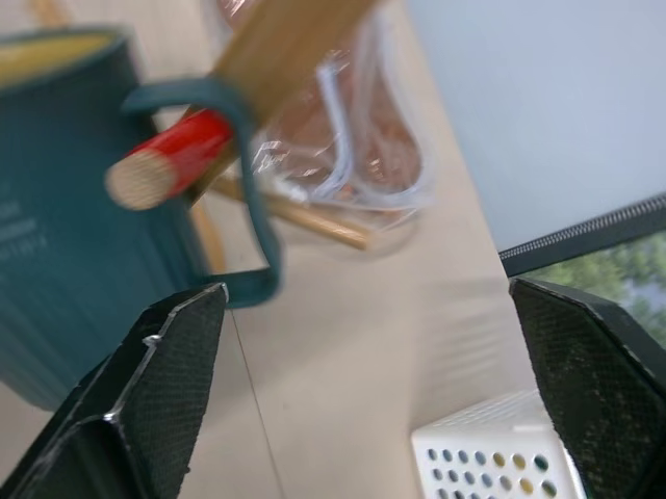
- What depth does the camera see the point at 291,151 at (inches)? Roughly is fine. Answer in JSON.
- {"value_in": 12}
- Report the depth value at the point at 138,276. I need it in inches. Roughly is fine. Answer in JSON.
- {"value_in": 5}
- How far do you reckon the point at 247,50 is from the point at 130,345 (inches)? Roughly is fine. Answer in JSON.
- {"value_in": 3}
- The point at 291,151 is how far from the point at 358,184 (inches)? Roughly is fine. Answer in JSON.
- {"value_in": 2}
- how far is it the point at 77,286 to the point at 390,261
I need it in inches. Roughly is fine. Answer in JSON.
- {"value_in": 12}
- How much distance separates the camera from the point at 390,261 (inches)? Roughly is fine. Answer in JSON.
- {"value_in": 15}
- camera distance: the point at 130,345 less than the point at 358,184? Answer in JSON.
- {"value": true}
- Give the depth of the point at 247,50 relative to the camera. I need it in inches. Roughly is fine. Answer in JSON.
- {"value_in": 4}
